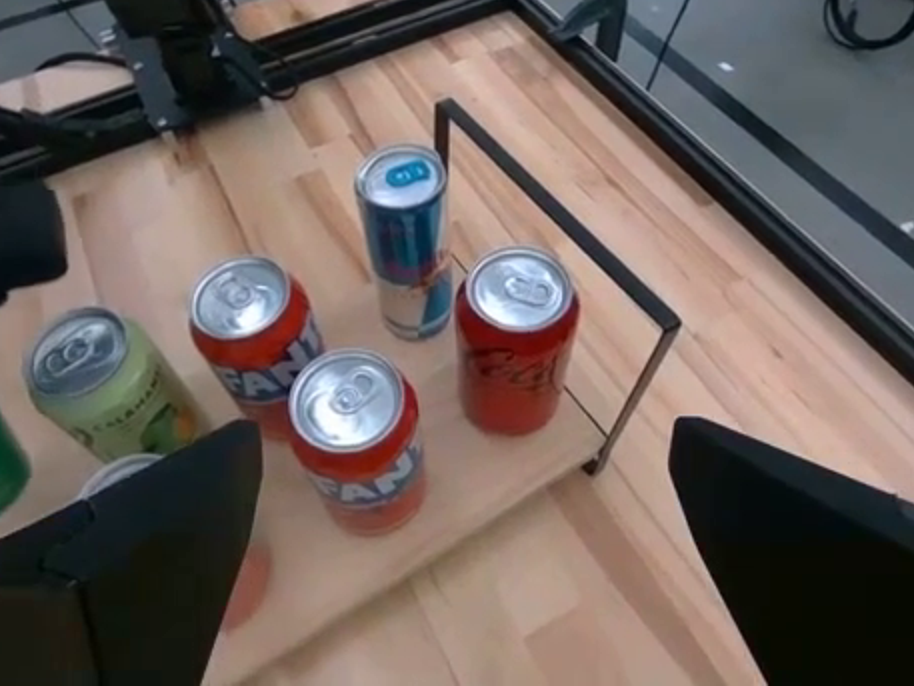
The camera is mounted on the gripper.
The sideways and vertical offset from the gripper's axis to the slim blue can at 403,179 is 17 mm to the left and 6 mm up.
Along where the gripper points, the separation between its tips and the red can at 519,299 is 219 mm.
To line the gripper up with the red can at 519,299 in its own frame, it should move 42 mm to the right and 46 mm down.
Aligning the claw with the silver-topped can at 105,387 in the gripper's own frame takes 167 mm to the left and 86 mm down.
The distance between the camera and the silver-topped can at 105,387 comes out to 326 mm.
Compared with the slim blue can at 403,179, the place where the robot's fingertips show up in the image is lower.
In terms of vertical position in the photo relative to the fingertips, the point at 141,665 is further down.
